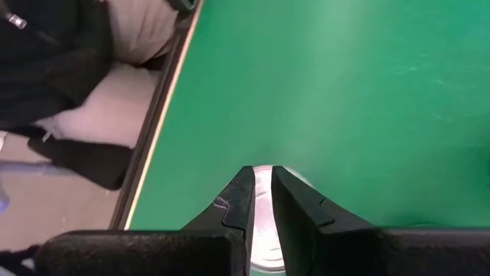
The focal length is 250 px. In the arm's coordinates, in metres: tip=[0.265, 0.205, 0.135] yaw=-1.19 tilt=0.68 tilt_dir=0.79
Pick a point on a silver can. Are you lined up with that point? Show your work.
Silver can: pixel (264, 245)
Spot straight below the gripper: (299, 190)
Error right in the image ≈ -0.027 m
Error up in the image ≈ -0.046 m
Image right, in the arm's axes = (cos(yaw), sin(yaw)) = (cos(-1.19), sin(-1.19)) = (0.372, -0.928)
Image up, in the arm's axes = (-sin(yaw), cos(yaw)) = (0.928, 0.372)
Move = error right × image right + error up × image up = -0.027 × (0.372, -0.928) + (-0.046) × (0.928, 0.372) = (-0.053, 0.008) m
New position = tip + move = (0.265, 0.205) + (-0.053, 0.008) = (0.212, 0.213) m
Distance to move = √((-0.053)² + 0.008²) = 0.054 m
Lined up (within 0.02 m)? 0.054 ≥ 0.02, so no
